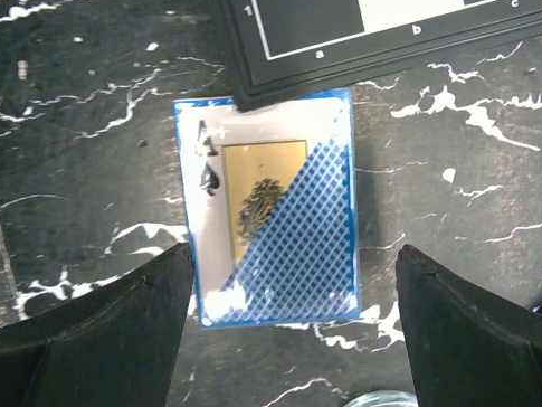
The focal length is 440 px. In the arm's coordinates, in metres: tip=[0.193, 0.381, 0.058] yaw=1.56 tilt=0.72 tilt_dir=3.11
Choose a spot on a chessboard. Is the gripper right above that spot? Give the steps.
Chessboard: at (324, 5)
Where the gripper would land: (292, 241)
Gap right in the image ≈ 0.011 m
Gap up in the image ≈ 0.086 m
Image right, in the arm's axes = (cos(yaw), sin(yaw)) = (cos(1.56), sin(1.56)) = (0.011, 1.000)
Image up, in the arm's axes = (-sin(yaw), cos(yaw)) = (-1.000, 0.011)
Move = gap right * image right + gap up * image up = 0.011 * (0.011, 1.000) + 0.086 * (-1.000, 0.011) = (-0.086, 0.012) m
Goal = tip + move = (0.193, 0.381) + (-0.086, 0.012) = (0.107, 0.393) m
Length of the move = sqrt((-0.086)^2 + 0.012^2) = 0.087 m
Lined up (within 0.02 m)? 0.087 >= 0.02, so no
